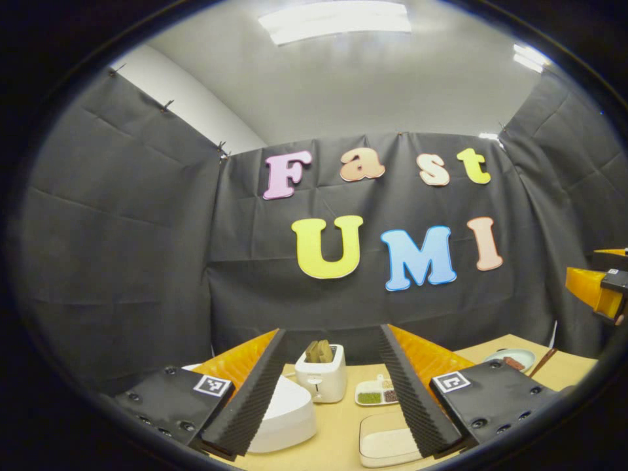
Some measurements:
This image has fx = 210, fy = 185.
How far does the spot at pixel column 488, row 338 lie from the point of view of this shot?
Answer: About 632 millimeters
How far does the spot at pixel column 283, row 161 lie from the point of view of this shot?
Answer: About 1279 millimeters
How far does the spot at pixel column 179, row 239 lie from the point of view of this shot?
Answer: About 967 millimeters
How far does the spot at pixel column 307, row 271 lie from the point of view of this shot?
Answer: About 981 millimeters
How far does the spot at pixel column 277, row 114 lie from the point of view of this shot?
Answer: About 2548 millimeters
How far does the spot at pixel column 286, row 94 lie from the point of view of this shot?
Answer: About 2121 millimeters
